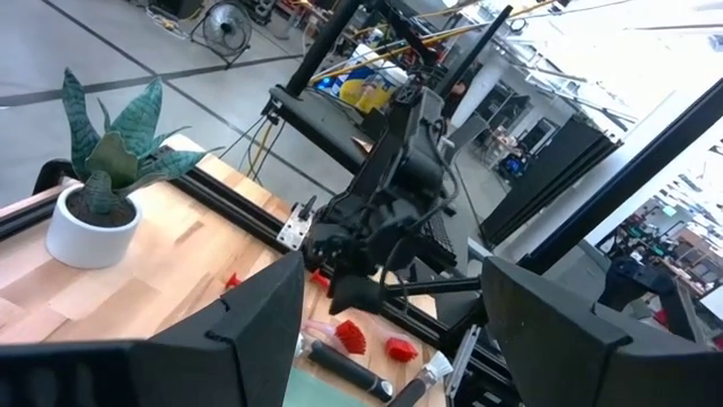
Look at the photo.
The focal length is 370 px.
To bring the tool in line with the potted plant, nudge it left.
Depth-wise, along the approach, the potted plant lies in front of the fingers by 12in.
